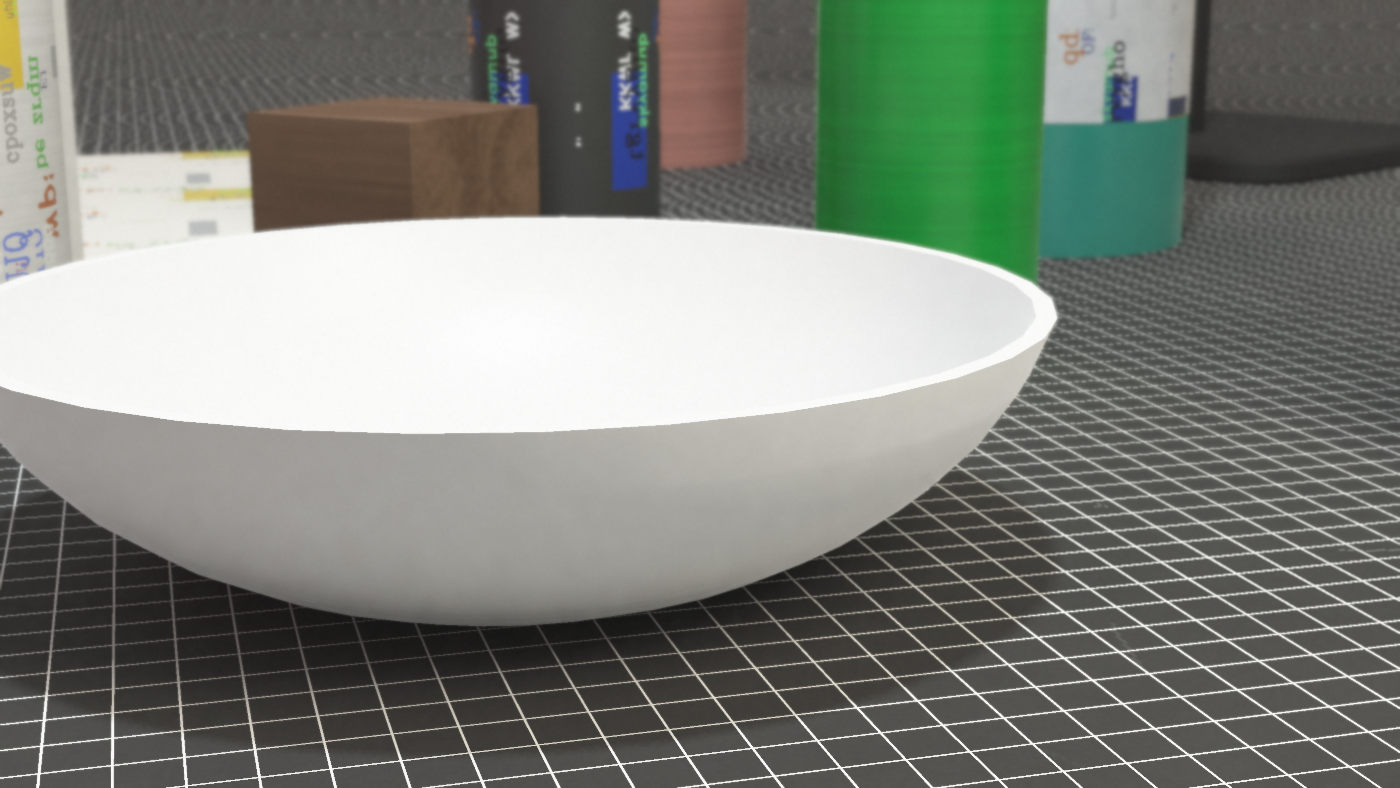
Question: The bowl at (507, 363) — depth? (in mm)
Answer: It's 371 mm away.

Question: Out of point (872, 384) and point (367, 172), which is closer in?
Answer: That would be point (872, 384).

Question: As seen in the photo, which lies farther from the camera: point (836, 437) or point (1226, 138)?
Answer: It's point (1226, 138).

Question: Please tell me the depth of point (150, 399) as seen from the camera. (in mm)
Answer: Looks like 329 mm.

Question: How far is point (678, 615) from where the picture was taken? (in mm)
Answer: It's about 281 mm away.

